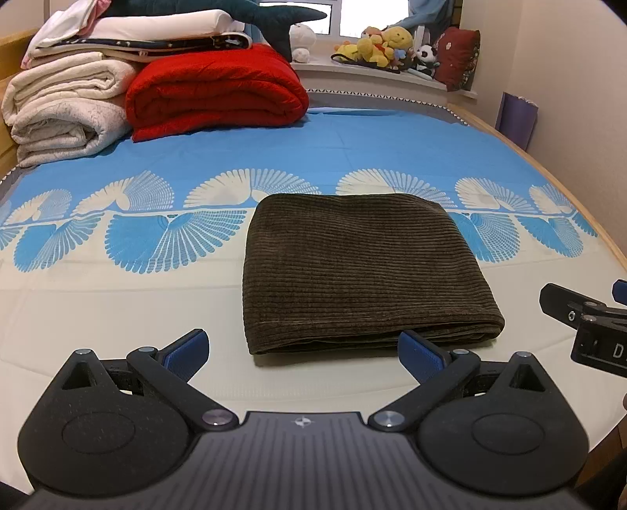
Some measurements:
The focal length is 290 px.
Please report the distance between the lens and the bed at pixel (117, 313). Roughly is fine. The distance between the lens and the bed at pixel (117, 313) is 36 centimeters.
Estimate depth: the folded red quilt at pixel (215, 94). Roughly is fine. The folded red quilt at pixel (215, 94) sits 73 centimeters from the camera.
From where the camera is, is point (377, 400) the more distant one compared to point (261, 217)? no
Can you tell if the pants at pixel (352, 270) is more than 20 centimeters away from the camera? yes
